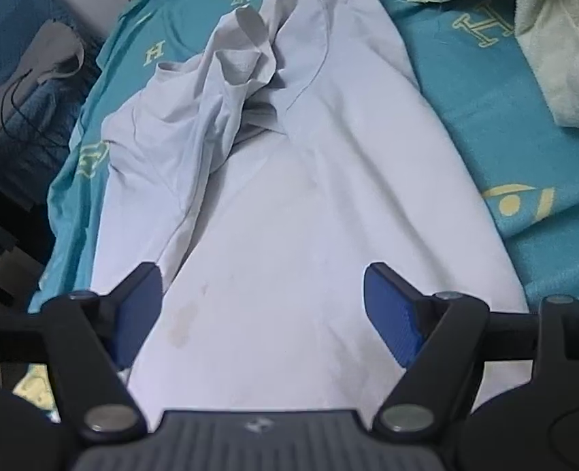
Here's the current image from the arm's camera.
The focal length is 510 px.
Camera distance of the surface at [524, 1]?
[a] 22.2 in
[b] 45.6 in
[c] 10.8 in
[c] 10.8 in
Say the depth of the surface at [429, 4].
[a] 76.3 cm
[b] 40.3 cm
[b] 40.3 cm
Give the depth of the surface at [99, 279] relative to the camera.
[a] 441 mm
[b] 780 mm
[a] 441 mm
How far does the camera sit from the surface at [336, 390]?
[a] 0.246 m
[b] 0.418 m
[a] 0.246 m
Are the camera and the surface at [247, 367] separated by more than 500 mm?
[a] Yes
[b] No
[b] No
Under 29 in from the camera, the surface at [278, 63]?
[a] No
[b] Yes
[b] Yes
